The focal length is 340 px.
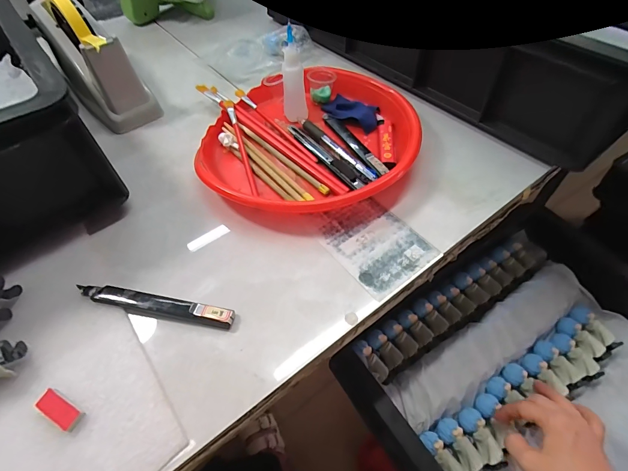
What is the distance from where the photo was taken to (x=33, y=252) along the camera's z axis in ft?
1.062

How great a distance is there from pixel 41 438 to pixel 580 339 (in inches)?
22.92

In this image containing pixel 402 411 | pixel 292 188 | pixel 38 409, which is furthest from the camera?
pixel 402 411

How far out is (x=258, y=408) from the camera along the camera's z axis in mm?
248

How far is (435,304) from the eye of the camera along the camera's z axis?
1.594 feet

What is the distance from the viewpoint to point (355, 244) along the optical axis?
1.073 ft

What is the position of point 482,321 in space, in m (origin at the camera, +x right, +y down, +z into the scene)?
(0.227, 0.115, 0.462)

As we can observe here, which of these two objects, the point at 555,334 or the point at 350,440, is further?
the point at 350,440

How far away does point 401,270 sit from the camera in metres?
0.308

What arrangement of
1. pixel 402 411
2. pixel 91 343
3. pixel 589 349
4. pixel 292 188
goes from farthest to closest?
pixel 589 349, pixel 402 411, pixel 292 188, pixel 91 343

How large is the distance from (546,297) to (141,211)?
0.531 metres

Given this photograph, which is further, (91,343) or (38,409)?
(91,343)

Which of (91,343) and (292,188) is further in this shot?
(292,188)

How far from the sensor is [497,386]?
0.416 m

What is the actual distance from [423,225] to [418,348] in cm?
18.8

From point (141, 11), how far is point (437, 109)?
1.870ft

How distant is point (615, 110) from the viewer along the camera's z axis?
324 millimetres

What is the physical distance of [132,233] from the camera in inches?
13.59

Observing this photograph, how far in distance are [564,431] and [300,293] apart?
27.5cm

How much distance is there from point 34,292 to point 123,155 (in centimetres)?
18.6

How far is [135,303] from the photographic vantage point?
0.287 metres

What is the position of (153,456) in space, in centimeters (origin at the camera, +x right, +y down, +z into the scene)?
(-10.5, 14.4, 22.4)

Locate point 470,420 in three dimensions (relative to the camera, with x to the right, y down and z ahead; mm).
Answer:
(180, 214, 395)
